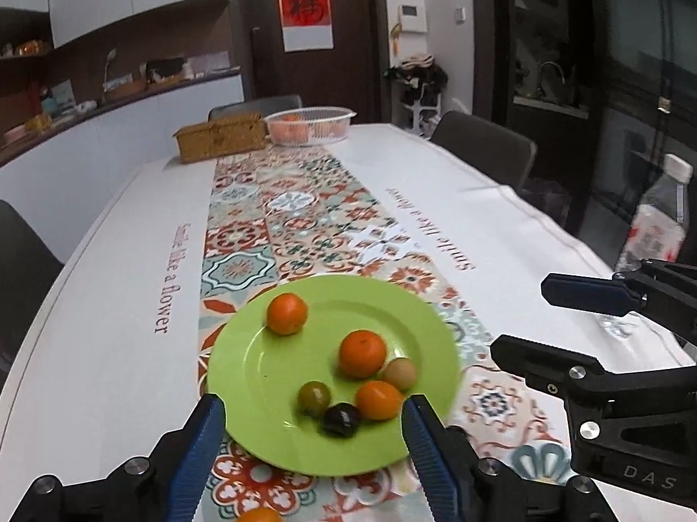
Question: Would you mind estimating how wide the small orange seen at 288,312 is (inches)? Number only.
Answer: 1.5

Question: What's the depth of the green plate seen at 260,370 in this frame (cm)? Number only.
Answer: 30.6

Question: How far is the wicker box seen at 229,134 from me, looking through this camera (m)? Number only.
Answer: 0.858

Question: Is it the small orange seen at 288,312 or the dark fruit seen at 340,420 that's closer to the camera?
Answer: dark fruit

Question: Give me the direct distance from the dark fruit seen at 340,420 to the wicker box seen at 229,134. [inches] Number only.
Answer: 35.0

